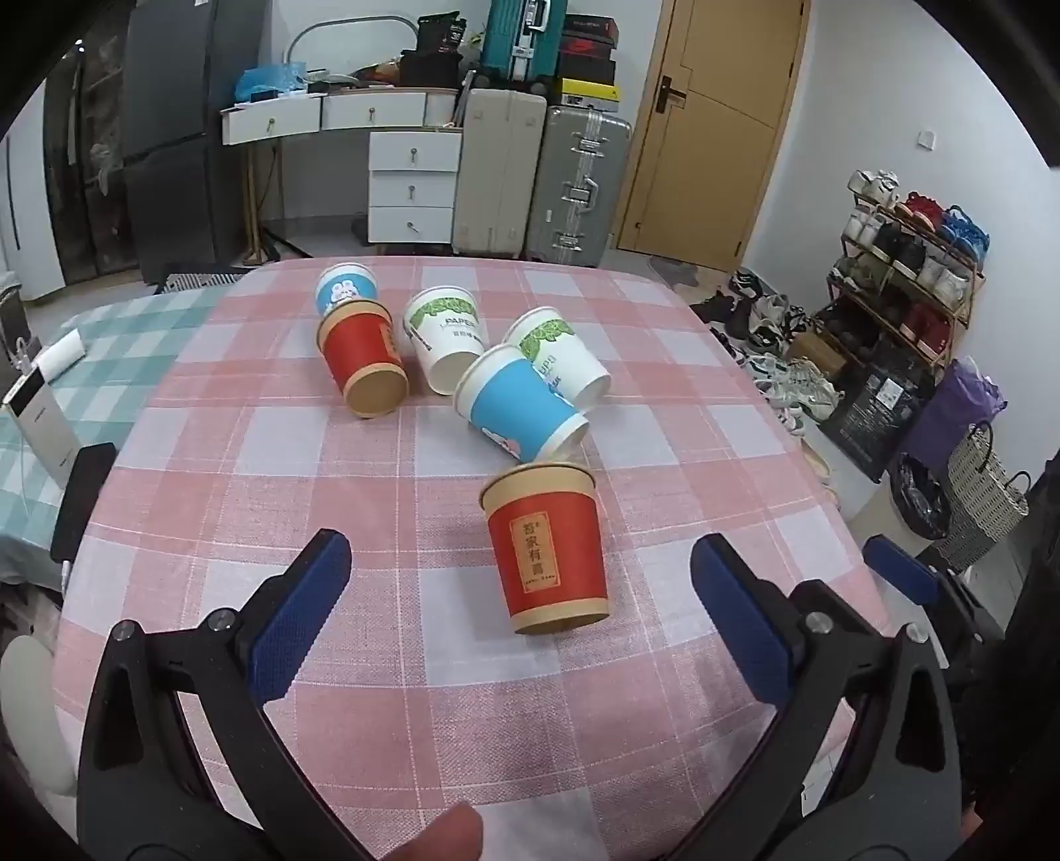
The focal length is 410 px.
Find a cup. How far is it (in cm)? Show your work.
Pixel: (542, 518)
Edge pixels: (497, 560), (600, 533)
Size in pixels = √((600 − 497)² + (560 − 533)²) = 106 px
True size ≈ 5.8 cm
Distance from the camera = focal length × true size / size in pixels = 410 × 5.8 / 106 = 22.4 cm
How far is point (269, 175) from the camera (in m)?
1.480
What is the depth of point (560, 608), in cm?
18.3
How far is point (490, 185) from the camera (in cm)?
140.3
